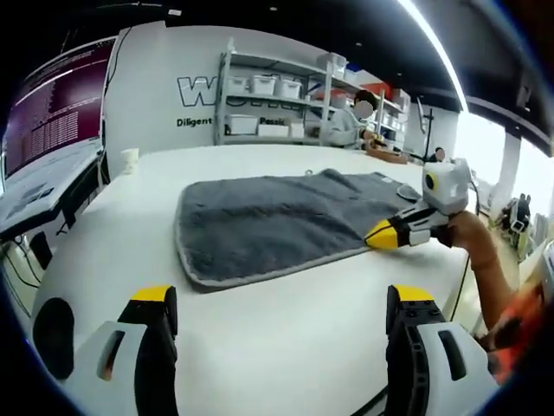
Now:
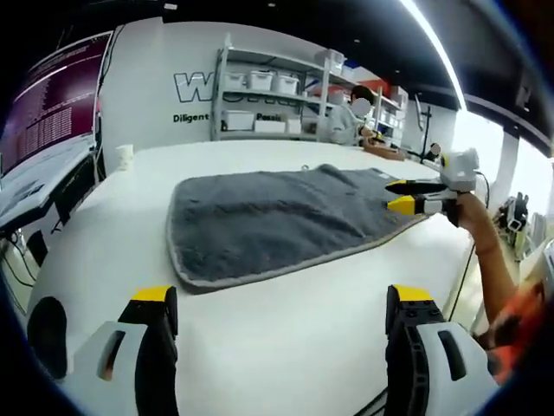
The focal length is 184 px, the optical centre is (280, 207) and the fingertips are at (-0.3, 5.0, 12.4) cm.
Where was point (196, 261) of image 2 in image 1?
[204, 262]
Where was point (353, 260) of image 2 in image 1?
[354, 261]
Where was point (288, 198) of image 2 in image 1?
[291, 202]
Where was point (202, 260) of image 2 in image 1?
[211, 261]
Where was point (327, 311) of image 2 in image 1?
[330, 311]
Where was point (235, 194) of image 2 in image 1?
[239, 198]
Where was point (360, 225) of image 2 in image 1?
[361, 228]
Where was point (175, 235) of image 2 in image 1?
[183, 237]
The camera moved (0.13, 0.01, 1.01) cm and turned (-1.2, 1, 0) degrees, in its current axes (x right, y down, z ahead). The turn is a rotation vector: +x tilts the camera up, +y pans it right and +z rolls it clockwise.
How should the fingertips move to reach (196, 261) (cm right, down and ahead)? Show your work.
In image 1: (204, 262)
Lens distortion: too large to triangulate
Depth by eye ≈ 17.3 cm
Right of the camera ≈ -8.9 cm
Down from the camera ≈ 5.7 cm
Offset = (right, down, depth) − fingertips = (-8.9, 5.7, 17.3) − (-0.3, 5.0, 12.4) = (-8.6, 0.7, 4.9) cm
If I closed now, would that point be between the fingertips? no
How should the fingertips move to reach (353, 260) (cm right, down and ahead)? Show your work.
In image 1: (354, 261)
Lens distortion: small
Corrected for the turn = (354, 261) rotated by (1.2, -1, 0) degrees = (350, 256)
Parallax in y = 256 − 260 = -4 px, too small to triangulate
Depth by eye ≈ 20.8 cm
Right of the camera ≈ 9.0 cm
Down from the camera ≈ 6.5 cm
Offset = (right, down, depth) − fingertips = (9.0, 6.5, 20.8) − (-0.3, 5.0, 12.4) = (9.3, 1.5, 8.4) cm
If I closed now, would that point be between the fingertips? no
